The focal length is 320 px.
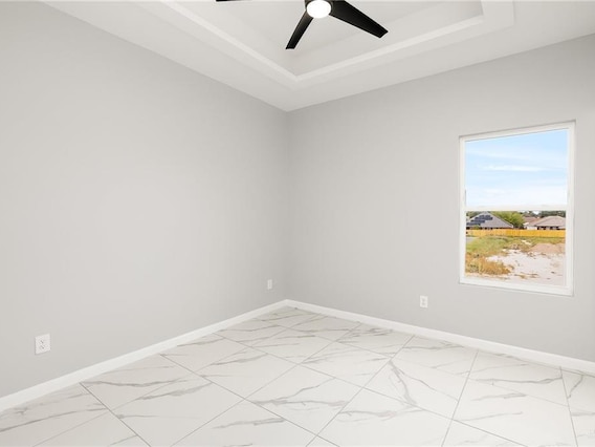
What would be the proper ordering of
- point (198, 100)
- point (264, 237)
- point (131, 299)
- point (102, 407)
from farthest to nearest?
point (264, 237)
point (198, 100)
point (131, 299)
point (102, 407)

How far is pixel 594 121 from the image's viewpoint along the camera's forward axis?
251 cm

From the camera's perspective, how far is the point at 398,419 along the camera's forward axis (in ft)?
6.61

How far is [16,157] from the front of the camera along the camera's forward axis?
2.26m

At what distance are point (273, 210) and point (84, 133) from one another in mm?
2336

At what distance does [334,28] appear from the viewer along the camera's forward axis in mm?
3181

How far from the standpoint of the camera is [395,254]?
11.8ft

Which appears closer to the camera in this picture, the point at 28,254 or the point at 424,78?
the point at 28,254

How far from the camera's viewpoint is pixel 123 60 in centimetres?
282

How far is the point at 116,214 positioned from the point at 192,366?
1457 millimetres

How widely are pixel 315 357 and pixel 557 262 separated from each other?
7.77 feet

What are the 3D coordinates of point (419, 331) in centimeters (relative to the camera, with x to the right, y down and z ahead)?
(133, 117, 341)

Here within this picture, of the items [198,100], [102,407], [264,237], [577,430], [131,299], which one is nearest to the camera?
[577,430]

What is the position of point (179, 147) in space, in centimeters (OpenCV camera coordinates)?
(-118, -76, 326)

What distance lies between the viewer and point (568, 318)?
8.60 ft

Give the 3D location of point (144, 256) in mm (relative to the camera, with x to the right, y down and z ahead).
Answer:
(-1401, 302, 2991)

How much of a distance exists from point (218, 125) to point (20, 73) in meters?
1.70

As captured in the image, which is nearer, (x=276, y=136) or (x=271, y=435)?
(x=271, y=435)

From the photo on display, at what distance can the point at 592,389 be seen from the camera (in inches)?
89.2

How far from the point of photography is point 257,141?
13.6ft

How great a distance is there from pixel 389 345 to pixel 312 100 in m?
3.07

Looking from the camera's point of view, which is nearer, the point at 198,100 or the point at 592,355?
the point at 592,355

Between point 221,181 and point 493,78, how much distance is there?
2.97 m
